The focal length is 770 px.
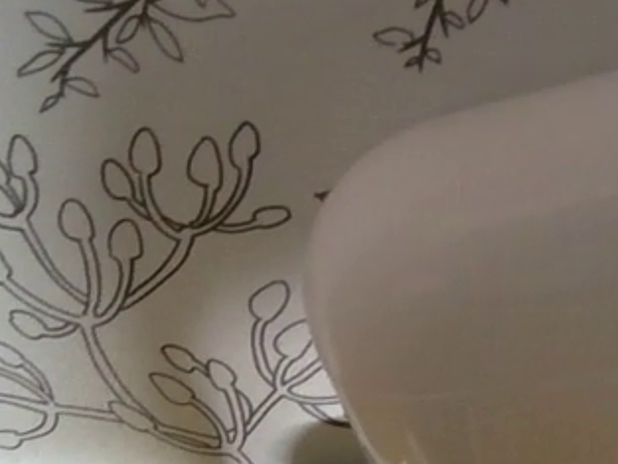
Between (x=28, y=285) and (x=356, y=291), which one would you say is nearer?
(x=356, y=291)

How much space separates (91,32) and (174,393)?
42 mm

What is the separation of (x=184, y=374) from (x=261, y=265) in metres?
0.018

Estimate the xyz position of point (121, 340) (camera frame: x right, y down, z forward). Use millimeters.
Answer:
(-21, 12, 84)

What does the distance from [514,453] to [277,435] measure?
0.036 metres

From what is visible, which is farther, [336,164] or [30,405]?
[30,405]

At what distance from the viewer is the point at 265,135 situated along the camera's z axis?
0.229 feet

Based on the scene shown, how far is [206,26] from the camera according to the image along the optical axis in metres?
0.065

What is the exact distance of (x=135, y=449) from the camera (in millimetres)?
94

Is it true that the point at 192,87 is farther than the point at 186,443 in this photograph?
No

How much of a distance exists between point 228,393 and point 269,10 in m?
0.044

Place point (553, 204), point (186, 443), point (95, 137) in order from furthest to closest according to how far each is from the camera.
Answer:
point (186, 443)
point (95, 137)
point (553, 204)

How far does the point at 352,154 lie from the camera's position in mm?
70

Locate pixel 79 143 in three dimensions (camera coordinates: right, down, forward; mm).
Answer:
(-21, -8, 72)

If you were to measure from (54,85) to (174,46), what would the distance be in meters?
0.012

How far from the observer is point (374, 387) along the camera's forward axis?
60mm

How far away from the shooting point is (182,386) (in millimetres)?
87

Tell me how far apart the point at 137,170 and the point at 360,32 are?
2.5 cm

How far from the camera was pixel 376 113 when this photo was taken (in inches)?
2.66

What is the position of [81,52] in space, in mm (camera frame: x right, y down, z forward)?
(-20, -16, 67)

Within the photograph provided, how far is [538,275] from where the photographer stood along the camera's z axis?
5.3cm

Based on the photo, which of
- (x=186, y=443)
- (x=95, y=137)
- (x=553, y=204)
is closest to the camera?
(x=553, y=204)

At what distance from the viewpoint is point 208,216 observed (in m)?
0.075
